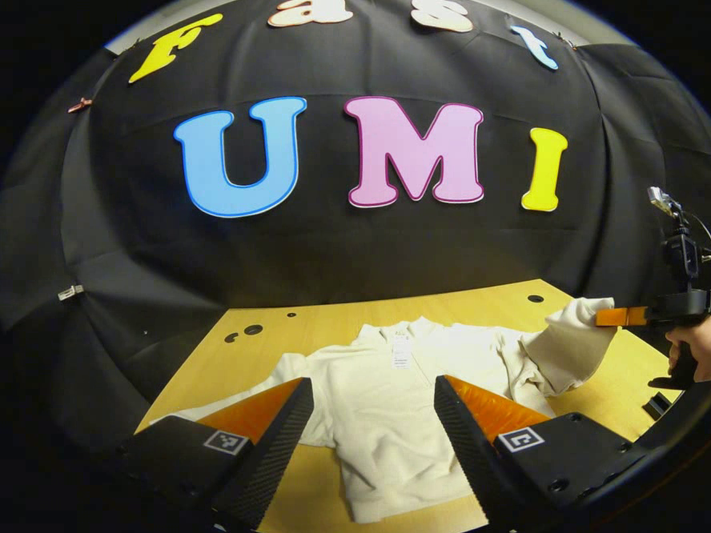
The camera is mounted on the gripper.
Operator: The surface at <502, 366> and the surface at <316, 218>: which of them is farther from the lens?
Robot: The surface at <316, 218>.
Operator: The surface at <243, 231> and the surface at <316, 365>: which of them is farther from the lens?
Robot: The surface at <243, 231>.
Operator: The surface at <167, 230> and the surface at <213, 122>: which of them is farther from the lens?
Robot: The surface at <167, 230>.
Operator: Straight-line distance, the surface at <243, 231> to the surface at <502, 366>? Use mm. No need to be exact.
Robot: 677mm.
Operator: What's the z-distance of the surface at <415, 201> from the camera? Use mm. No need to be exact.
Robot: 610mm.
